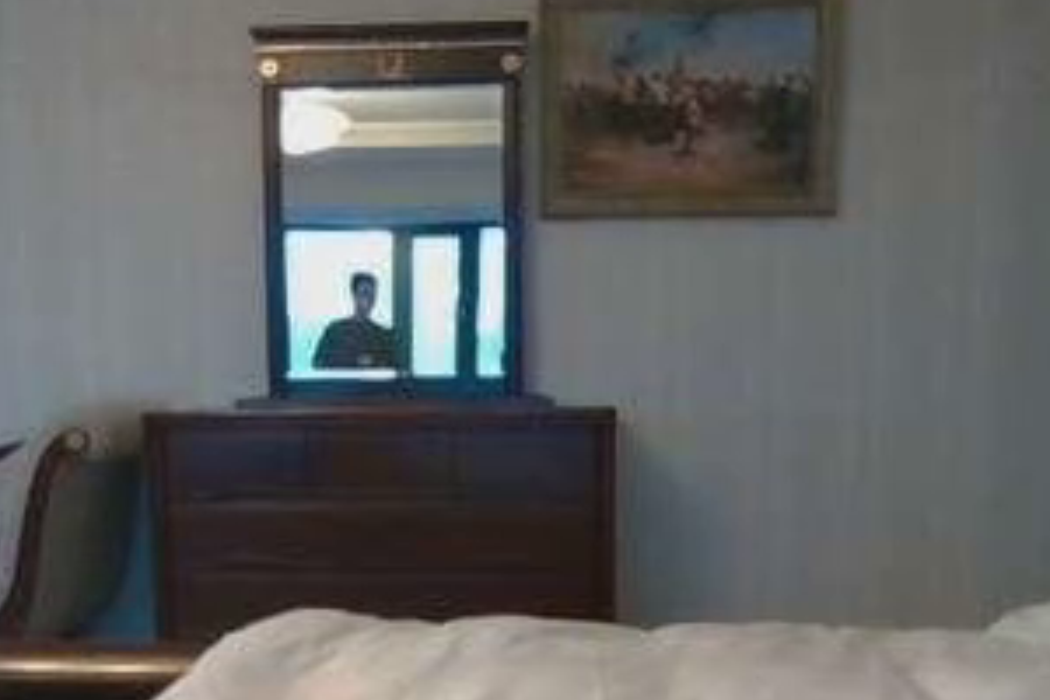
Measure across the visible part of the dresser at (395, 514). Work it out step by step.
Actual span ~ 111.5 cm
Edge pixels: (156, 527), (611, 503)
Span in pixels = sqrt((611 - 156)**2 + (527 - 503)**2) = 456 px
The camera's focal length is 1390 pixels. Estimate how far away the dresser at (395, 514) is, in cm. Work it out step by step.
Distance from the camera = focal length * actual span / span in pixels = 1390 * 111.5 / 456 = 339.9 cm
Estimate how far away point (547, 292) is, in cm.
376.4
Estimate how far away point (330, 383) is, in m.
3.79
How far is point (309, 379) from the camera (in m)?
3.79
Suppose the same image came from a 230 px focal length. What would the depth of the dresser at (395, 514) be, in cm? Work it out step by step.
Distance from the camera = focal length * actual span / span in pixels = 230 * 111.5 / 456 = 56.2 cm
